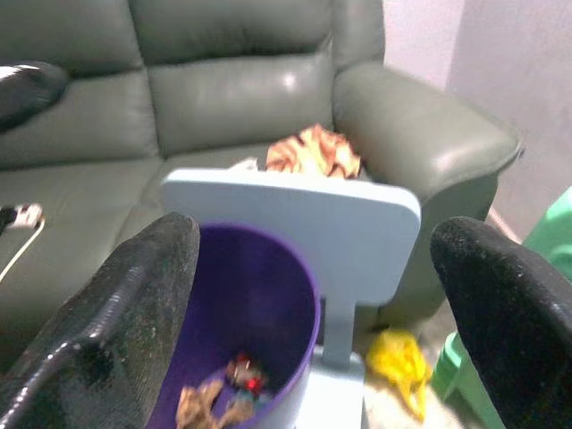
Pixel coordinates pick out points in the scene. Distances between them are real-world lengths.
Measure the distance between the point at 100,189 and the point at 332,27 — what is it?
763 millimetres

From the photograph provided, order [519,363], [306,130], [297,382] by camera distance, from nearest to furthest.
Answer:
1. [519,363]
2. [297,382]
3. [306,130]

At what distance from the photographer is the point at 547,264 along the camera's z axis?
0.226ft

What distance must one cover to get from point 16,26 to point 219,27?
51.4cm

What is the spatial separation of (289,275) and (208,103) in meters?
0.685

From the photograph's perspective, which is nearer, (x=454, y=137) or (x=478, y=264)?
(x=478, y=264)

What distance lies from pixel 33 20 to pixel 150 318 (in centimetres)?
117.0

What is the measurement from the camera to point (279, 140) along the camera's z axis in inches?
41.26

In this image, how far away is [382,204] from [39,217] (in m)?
0.787

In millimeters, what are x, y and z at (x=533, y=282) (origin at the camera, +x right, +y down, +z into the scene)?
(44, 13, 63)

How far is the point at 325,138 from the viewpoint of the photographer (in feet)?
3.091

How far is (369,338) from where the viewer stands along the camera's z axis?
910 millimetres

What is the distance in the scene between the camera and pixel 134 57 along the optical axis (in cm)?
100.3

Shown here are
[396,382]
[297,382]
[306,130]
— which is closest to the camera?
[297,382]

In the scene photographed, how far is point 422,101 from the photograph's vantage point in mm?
837

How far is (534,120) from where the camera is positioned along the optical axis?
98.0 centimetres

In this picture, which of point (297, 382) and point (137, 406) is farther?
point (297, 382)

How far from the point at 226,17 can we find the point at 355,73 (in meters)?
0.378

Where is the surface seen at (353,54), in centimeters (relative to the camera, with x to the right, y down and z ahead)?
(19.9, -44.7, 104.5)

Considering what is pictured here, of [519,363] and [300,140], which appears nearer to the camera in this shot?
[519,363]

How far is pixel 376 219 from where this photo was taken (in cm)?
46.8

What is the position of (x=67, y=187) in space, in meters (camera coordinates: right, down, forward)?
(-0.556, -0.056, 0.928)

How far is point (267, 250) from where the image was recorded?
19.24 inches
